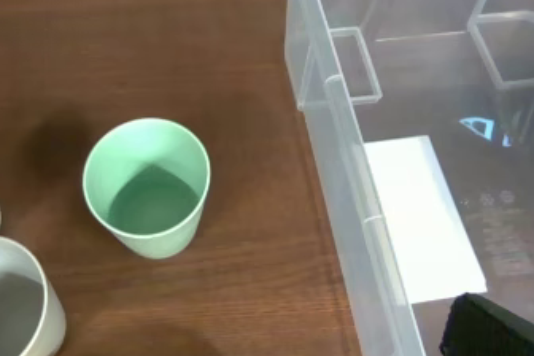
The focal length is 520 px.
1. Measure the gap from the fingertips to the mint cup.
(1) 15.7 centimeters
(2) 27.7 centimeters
2
